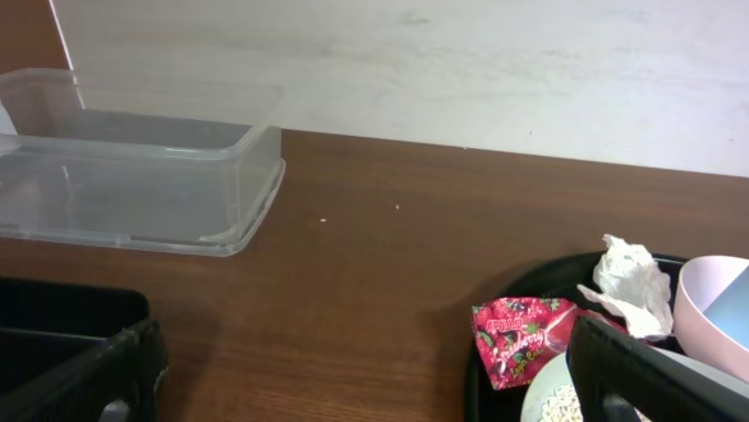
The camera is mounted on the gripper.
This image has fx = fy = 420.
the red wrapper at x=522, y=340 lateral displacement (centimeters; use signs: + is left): -10.6
